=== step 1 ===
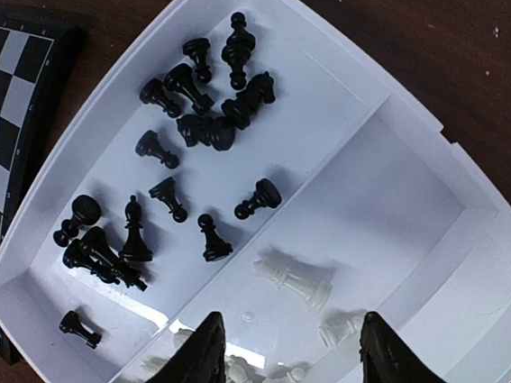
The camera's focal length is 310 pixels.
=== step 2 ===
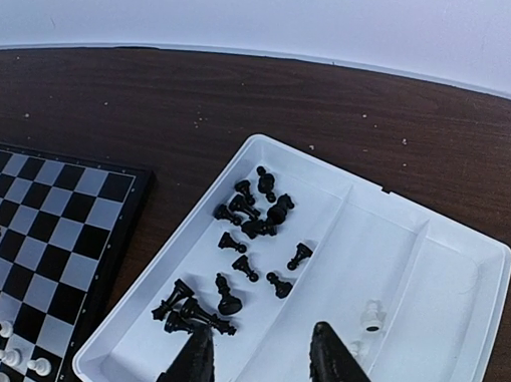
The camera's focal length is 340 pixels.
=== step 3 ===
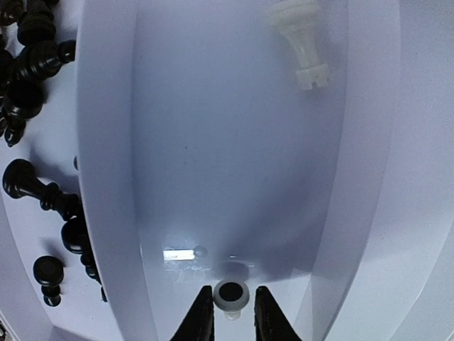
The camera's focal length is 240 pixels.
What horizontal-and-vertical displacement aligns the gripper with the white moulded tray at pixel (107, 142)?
4.1 cm left; 6.7 cm up.
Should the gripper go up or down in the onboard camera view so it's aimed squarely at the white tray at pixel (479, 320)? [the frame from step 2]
Down.
